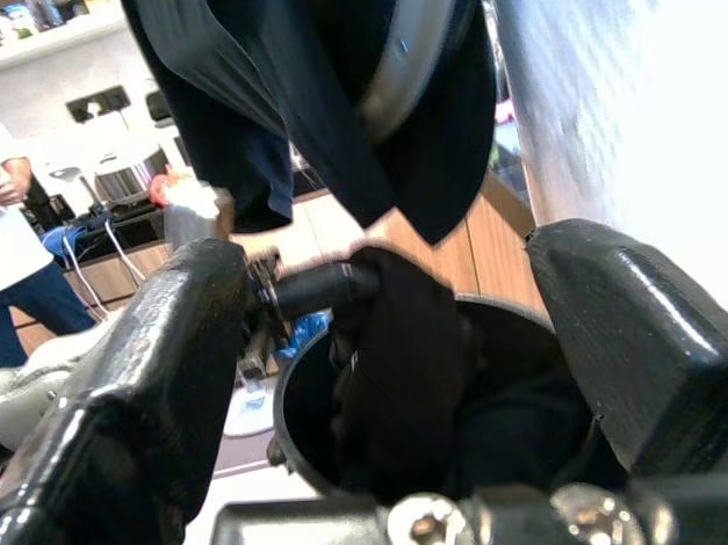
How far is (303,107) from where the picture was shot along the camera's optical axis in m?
0.327

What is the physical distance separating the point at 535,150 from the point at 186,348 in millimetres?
301

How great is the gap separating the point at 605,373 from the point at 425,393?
266 mm

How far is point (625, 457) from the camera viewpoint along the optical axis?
0.072m

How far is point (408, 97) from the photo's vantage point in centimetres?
36.0

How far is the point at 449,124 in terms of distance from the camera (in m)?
0.364

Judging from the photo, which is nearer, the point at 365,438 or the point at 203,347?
the point at 203,347

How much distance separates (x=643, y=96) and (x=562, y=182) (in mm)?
102

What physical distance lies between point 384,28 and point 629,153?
22.0 cm

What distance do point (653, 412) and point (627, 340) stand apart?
1.0 cm

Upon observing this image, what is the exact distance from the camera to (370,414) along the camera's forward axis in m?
0.332

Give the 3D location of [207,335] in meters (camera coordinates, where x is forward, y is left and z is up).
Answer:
(0.070, 0.023, -0.009)

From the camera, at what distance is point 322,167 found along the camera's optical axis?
1.121 ft

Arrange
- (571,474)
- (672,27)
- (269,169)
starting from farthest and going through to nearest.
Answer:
(269,169), (571,474), (672,27)

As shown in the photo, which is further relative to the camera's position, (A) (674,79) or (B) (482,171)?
(B) (482,171)

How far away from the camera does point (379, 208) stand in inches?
13.62

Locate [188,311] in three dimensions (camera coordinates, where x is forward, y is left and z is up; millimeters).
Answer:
(67, 25, -6)

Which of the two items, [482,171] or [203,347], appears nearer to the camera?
[203,347]

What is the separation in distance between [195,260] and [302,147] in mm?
279

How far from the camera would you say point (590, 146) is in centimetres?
21.8

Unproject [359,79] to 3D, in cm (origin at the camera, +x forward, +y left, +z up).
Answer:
(36.5, 0.4, 15.2)

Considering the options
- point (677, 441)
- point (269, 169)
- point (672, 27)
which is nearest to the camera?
point (677, 441)

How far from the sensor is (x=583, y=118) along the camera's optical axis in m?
0.221
